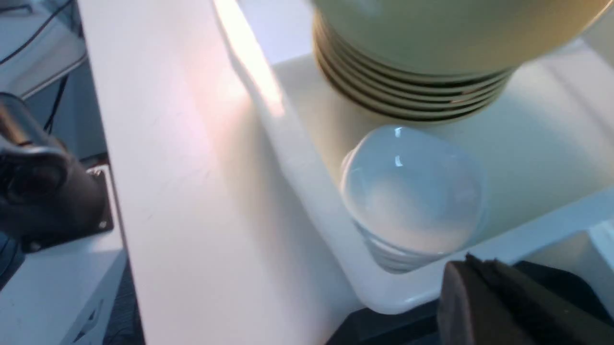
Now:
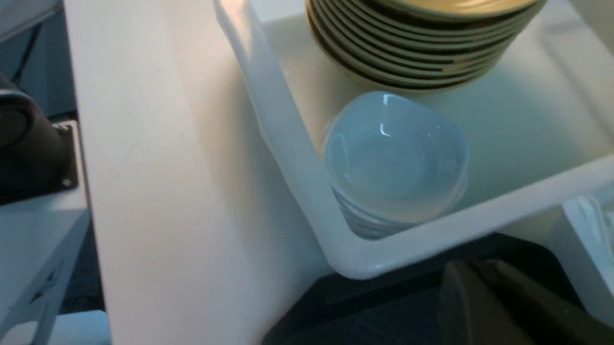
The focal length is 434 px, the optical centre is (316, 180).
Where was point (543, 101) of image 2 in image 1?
[556, 125]
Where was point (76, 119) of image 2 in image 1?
[107, 162]
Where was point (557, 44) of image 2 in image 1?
[565, 69]
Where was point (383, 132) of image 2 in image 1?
[399, 164]
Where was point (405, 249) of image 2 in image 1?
[431, 281]
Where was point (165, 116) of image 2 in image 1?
[189, 157]
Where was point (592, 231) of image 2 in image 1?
out of view
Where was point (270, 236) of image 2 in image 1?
[295, 271]
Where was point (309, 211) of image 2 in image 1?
[335, 247]
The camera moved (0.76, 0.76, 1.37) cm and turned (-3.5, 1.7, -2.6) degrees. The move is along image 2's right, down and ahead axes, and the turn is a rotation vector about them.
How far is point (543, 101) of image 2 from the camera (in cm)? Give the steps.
In image 1: (556, 125)
Lens distortion: small
Without the rotation = (556, 125) rotated by (3.5, -1.7, 2.6) degrees = (544, 110)
Parallax in y = 110 − 101 = 9 px, too small to triangulate
Depth ≈ 52.6 cm
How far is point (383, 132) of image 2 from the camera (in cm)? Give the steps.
In image 1: (399, 164)
Lens distortion: small
Without the rotation = (399, 164) rotated by (3.5, -1.7, 2.6) degrees = (387, 141)
Parallax in y = 141 − 132 = 9 px, too small to triangulate
Depth ≈ 40.7 cm
